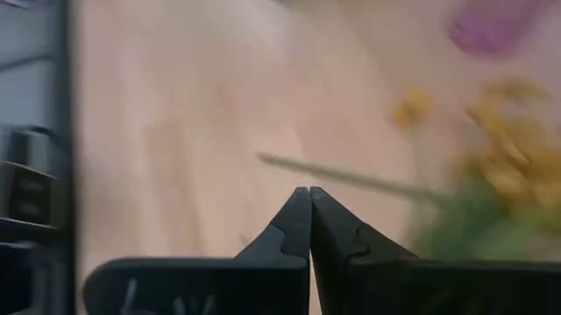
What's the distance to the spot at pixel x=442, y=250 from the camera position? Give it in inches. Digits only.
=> 7.5
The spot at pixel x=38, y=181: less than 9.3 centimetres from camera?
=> No.
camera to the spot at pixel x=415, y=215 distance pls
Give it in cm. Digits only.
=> 20.5
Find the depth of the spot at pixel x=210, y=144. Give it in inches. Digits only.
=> 9.6
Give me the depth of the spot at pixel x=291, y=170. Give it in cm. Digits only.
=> 22.8
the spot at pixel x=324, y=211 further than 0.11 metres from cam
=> No.
